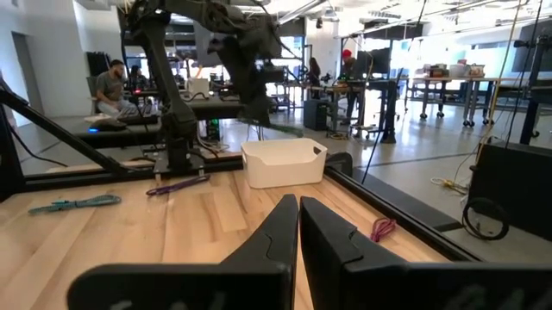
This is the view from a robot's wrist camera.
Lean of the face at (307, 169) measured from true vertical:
1°
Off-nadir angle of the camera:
72°
